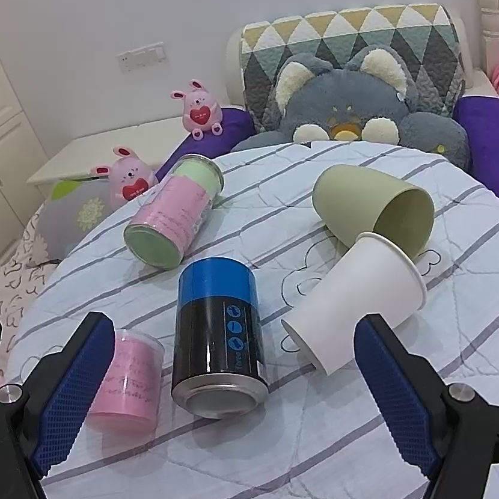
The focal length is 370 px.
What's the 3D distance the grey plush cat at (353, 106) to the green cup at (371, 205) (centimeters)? approx. 69.2 cm
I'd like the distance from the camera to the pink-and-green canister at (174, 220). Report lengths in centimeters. approx. 38.2 cm
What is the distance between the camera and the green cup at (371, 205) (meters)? approx. 0.280 m
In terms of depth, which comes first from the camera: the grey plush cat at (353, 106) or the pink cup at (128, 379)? the pink cup
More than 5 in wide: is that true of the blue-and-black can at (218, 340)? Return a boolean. false
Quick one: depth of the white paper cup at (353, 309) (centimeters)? approx. 22.8 cm
